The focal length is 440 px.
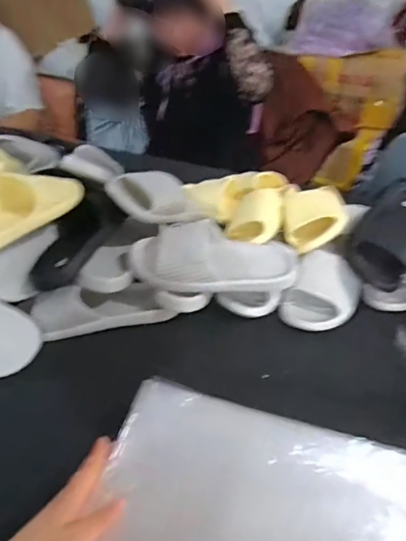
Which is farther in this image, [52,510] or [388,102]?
[388,102]

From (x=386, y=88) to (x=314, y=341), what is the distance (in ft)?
6.443

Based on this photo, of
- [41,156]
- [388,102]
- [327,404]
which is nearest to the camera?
[327,404]

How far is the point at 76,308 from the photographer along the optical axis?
0.669m

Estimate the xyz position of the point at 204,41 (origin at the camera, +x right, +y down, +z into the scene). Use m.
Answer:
(0.006, -0.612, 1.188)

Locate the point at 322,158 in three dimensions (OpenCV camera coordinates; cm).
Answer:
(42.7, -39.9, 153.8)

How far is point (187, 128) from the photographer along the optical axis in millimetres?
1351

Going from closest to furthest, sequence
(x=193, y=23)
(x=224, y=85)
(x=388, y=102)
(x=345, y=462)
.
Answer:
1. (x=345, y=462)
2. (x=193, y=23)
3. (x=224, y=85)
4. (x=388, y=102)

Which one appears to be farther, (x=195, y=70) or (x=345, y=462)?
(x=195, y=70)

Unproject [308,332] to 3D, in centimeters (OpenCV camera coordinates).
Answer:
(16.9, 10.0, 68.5)

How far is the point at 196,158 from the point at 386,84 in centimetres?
132.2

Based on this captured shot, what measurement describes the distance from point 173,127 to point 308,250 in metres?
0.762

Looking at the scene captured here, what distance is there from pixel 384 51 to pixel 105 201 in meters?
1.981

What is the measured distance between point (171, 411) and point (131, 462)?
0.067 m

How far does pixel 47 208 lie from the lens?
65.0 cm

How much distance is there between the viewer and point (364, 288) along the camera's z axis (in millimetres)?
747

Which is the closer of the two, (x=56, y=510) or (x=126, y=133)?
(x=56, y=510)

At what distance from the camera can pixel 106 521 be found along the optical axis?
416 mm

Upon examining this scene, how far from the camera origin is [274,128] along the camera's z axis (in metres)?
1.487

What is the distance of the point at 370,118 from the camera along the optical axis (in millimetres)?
2177

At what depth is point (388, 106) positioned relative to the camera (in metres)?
2.183

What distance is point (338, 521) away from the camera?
0.428 m

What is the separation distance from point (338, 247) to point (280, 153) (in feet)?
2.839
